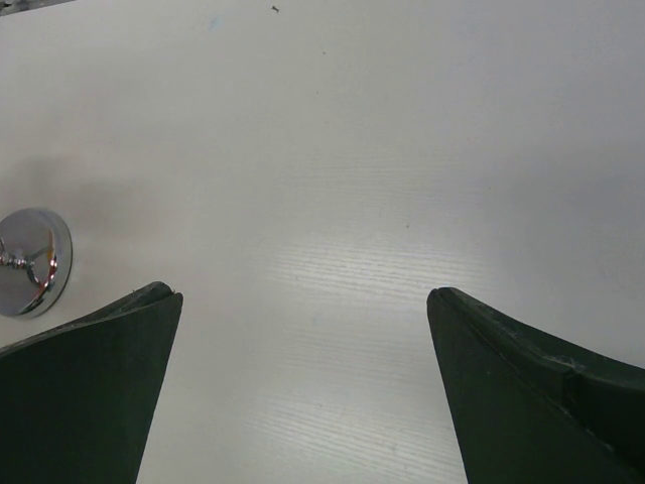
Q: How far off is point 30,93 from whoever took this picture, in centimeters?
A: 63.7
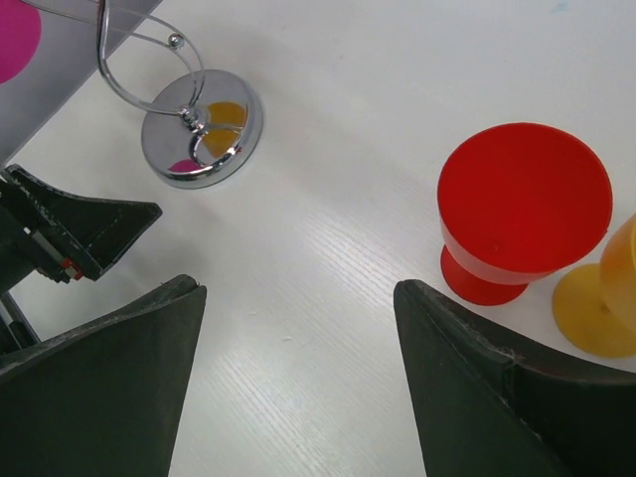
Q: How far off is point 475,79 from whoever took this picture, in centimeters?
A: 43.3
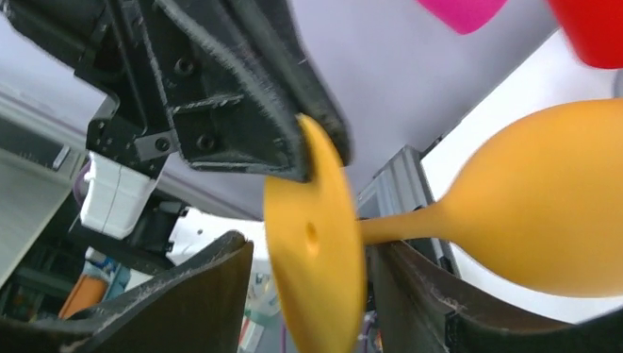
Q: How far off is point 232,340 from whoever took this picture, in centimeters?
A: 12.2
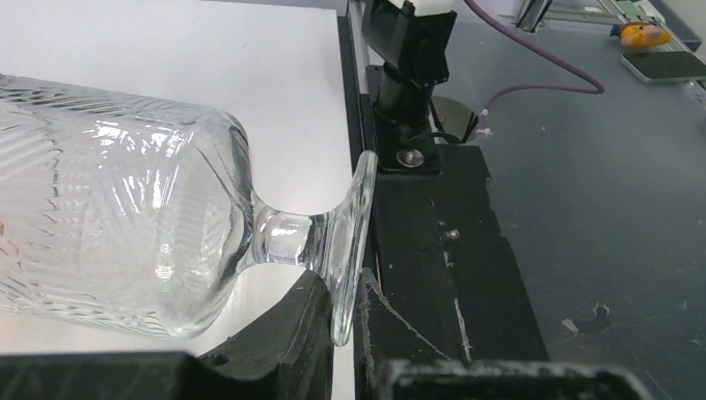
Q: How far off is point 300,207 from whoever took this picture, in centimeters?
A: 44.8
